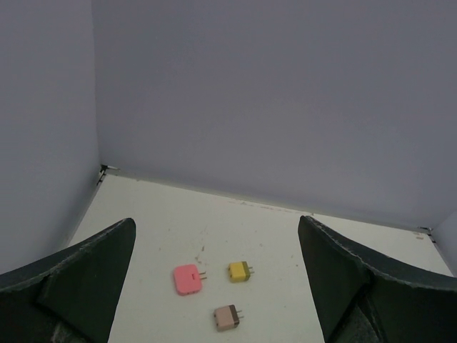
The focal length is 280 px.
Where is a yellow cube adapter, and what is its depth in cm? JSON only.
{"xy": [240, 271], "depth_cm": 66.1}
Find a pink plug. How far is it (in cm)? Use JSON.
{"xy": [188, 278], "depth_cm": 62.7}
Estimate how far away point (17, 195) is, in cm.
47.1
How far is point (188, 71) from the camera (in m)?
0.662
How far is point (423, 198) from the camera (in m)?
0.924
